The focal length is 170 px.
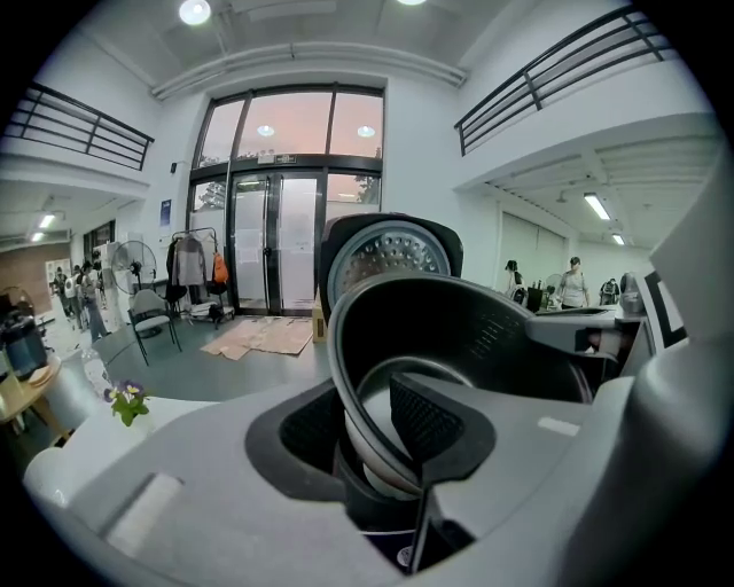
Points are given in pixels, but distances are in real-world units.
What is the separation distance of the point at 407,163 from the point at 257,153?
2.48 meters

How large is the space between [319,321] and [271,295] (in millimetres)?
1260

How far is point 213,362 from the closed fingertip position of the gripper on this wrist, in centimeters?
219.1

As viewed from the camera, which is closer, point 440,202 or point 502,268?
point 440,202

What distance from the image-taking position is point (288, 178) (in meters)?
2.35

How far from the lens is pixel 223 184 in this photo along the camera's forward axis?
7.086ft

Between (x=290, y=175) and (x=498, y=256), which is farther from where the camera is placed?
(x=498, y=256)

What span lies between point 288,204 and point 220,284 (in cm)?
162.5

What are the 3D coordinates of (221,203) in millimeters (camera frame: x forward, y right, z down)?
(2248, -2413, -1520)

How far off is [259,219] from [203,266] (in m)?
1.26

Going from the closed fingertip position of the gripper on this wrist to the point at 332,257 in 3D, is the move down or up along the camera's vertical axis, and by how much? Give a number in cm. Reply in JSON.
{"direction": "up", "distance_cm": 10.6}

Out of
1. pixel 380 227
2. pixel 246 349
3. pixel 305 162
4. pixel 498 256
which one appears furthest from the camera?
pixel 498 256

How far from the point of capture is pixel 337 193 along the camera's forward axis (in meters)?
2.54

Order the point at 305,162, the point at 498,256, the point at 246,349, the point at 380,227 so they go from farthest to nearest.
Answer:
the point at 498,256 > the point at 305,162 > the point at 246,349 > the point at 380,227

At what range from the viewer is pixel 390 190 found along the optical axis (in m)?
2.36

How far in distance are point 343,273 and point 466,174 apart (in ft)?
9.82

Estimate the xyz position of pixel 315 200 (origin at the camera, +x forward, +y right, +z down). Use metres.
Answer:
(2.507, -0.765, -1.478)

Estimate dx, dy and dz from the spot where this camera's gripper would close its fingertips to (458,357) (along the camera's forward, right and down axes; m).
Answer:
(0.027, 0.075, 0.004)

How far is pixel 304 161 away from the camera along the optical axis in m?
2.27

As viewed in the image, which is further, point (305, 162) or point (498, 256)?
point (498, 256)

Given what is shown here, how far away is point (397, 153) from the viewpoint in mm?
2227

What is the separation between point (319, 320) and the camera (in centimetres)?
206.4

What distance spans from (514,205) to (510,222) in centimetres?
36.9

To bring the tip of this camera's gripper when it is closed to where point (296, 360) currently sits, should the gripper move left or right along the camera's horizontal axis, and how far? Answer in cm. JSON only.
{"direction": "left", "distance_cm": 73.7}

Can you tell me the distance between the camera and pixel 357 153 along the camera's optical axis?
2.40 m

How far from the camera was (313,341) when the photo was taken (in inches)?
84.08

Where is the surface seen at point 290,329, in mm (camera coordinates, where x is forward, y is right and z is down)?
(2386, -1071, 540)
